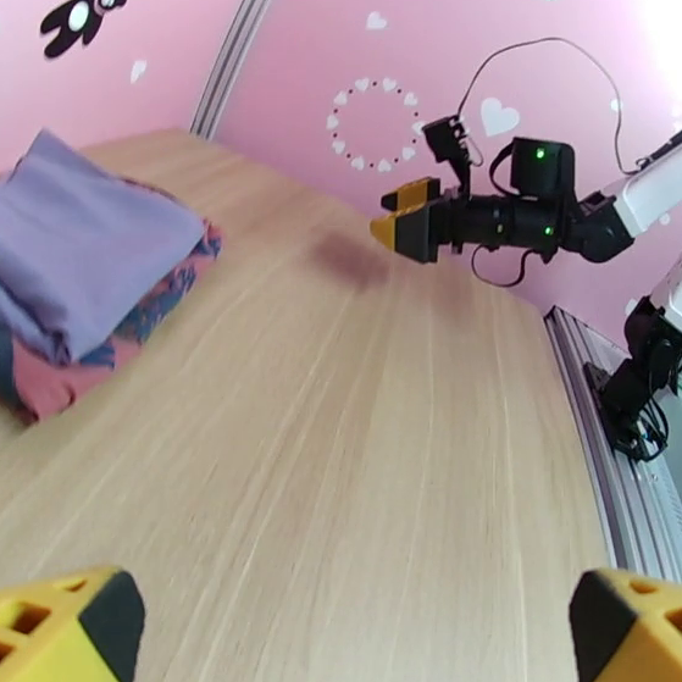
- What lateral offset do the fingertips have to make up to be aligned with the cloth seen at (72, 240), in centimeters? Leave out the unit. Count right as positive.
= -20.8
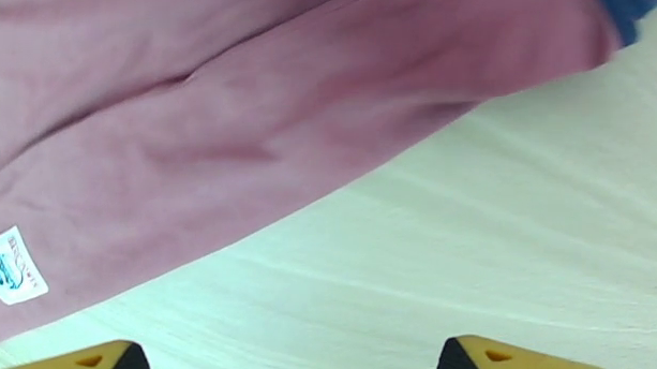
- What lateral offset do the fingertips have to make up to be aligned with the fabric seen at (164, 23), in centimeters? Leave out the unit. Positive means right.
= -5.9
